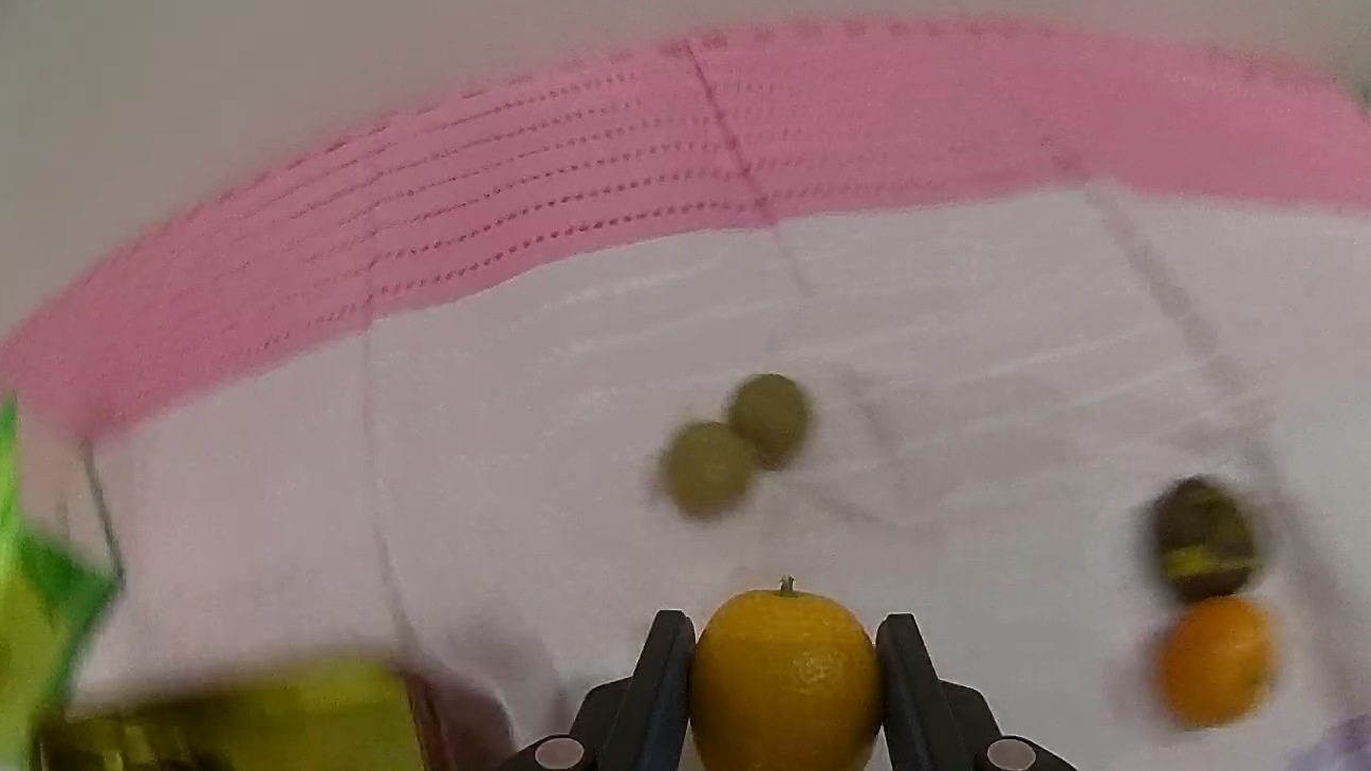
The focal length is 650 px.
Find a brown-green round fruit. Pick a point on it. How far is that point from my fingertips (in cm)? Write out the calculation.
Where the fingertips would meet: pixel (781, 630), depth ≈ 13.1 cm
Brown-green round fruit: pixel (770, 410), depth ≈ 17.6 cm
Forward = object depth - fingertip depth = 17.6 - 13.1 = 4.5 cm
Right of the fingertips ≈ -0.3 cm
Down from the fingertips ≈ -4.8 cm
Distance = √(forward² + right² + down²) = √(4.5² + (-0.3)² + (-4.8)²) = 6.6 cm
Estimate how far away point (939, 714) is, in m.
0.086
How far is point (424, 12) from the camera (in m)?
0.220
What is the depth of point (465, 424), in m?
0.189
